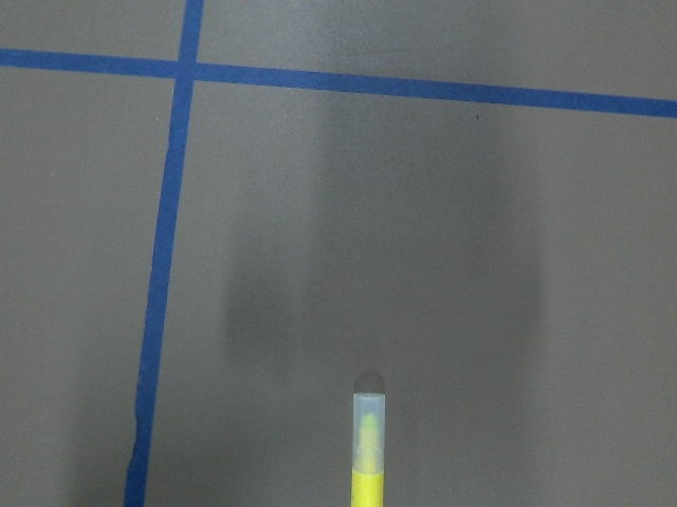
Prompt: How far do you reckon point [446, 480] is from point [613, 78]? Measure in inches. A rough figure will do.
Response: 9 in

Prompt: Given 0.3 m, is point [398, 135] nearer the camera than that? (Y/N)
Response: Y

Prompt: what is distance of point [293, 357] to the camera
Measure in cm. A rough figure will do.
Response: 24 cm

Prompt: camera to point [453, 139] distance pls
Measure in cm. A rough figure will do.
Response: 25 cm

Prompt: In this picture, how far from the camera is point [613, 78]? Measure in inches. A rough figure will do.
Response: 10 in

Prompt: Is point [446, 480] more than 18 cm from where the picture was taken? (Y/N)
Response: Y

